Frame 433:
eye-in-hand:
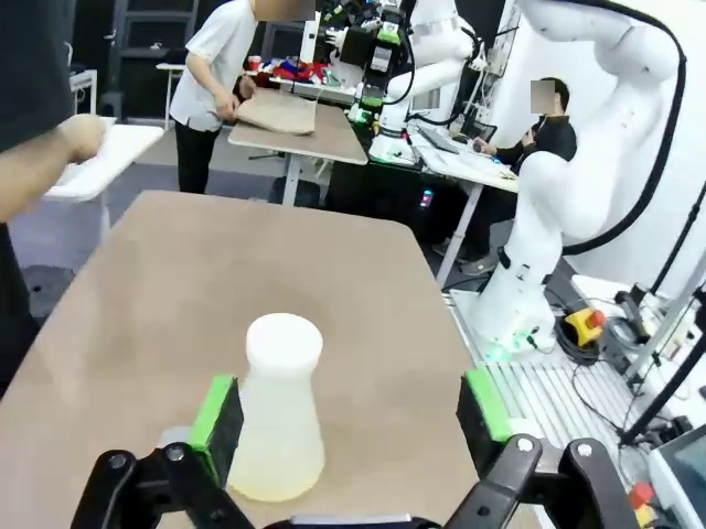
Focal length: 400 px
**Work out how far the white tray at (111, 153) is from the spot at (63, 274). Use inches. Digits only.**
20.0

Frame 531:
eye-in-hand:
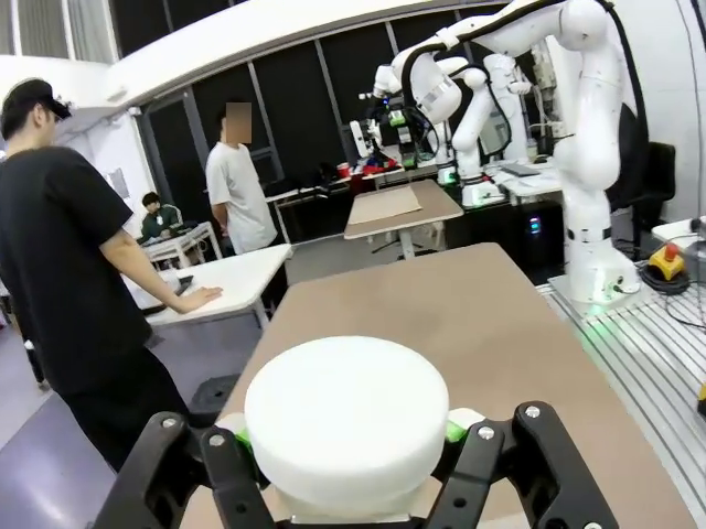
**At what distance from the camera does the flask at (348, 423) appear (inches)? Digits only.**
3.9

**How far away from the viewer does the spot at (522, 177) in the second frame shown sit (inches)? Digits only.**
83.3

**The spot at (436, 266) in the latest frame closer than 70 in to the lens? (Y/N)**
Y

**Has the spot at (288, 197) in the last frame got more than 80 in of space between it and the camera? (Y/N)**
Y

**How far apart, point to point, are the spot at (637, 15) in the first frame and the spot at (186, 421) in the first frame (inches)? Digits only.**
33.3

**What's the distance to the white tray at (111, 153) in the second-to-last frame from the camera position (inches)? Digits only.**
36.5

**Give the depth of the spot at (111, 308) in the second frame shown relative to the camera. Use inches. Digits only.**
38.7

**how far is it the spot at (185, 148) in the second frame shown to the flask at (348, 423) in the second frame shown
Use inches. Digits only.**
217.1

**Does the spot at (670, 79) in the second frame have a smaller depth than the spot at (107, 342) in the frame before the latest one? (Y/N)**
N

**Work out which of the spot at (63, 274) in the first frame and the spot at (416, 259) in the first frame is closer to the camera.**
spot at (416, 259) in the first frame

